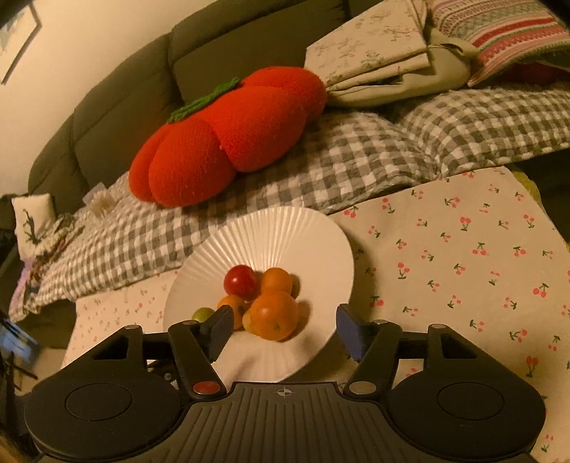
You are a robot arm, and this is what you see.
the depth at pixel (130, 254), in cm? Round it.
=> Approximately 40 centimeters.
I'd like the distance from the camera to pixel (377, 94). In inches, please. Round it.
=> 15 inches or so.
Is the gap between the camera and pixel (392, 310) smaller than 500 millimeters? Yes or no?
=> yes
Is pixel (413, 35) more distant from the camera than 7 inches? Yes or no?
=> yes
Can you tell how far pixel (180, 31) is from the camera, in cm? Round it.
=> 63 centimeters.
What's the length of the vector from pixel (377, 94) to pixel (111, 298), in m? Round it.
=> Roughly 0.60 meters in a straight line.
